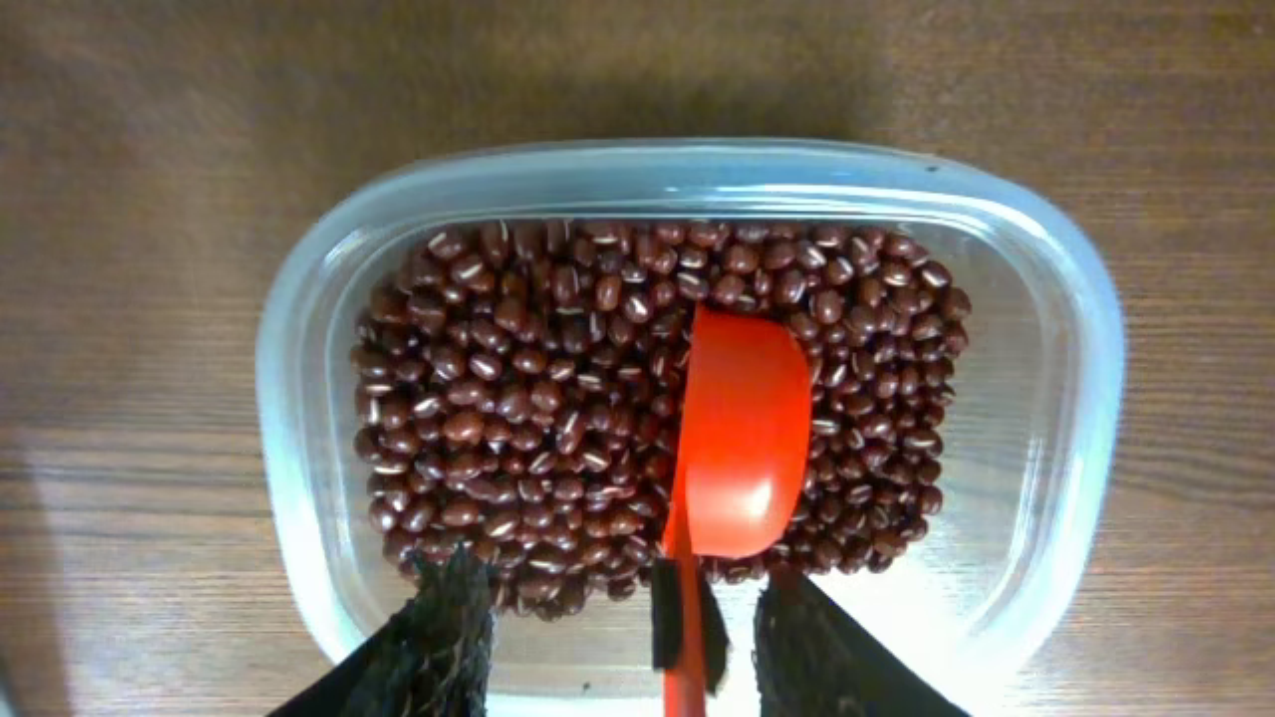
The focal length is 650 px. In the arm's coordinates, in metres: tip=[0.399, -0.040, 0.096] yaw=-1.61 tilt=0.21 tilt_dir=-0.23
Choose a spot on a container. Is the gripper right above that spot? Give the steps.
Container: pixel (1050, 405)
Spot straight below the gripper: (623, 469)
Offset right in the picture ≈ 0.085 m
Offset up in the picture ≈ 0.017 m
Picture right, in the arm's axes = (cos(yaw), sin(yaw)) = (cos(-1.61), sin(-1.61)) = (-0.039, -0.999)
Picture up, in the arm's axes = (-sin(yaw), cos(yaw)) = (0.999, -0.039)
Move = offset right × picture right + offset up × picture up = 0.085 × (-0.039, -0.999) + 0.017 × (0.999, -0.039) = (0.014, -0.086) m
Goal = tip + move = (0.399, -0.040) + (0.014, -0.086) = (0.413, -0.126) m
Length of the move = √(0.014² + (-0.086)²) = 0.087 m
Lined up (within 0.02 m)? 0.087 ≥ 0.02, so no
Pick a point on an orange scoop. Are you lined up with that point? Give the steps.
Orange scoop: pixel (746, 415)
Spot straight below the gripper: (623, 469)
Offset right in the picture ≈ 0.024 m
Offset up in the picture ≈ 0.014 m
Picture right, in the arm's axes = (cos(yaw), sin(yaw)) = (cos(-1.61), sin(-1.61)) = (-0.039, -0.999)
Picture up, in the arm's axes = (-sin(yaw), cos(yaw)) = (0.999, -0.039)
Move = offset right × picture right + offset up × picture up = 0.024 × (-0.039, -0.999) + 0.014 × (0.999, -0.039) = (0.013, -0.025) m
Goal = tip + move = (0.399, -0.040) + (0.013, -0.025) = (0.412, -0.065) m
Length of the move = √(0.013² + (-0.025)²) = 0.028 m
Lined up (within 0.02 m)? 0.028 ≥ 0.02, so no
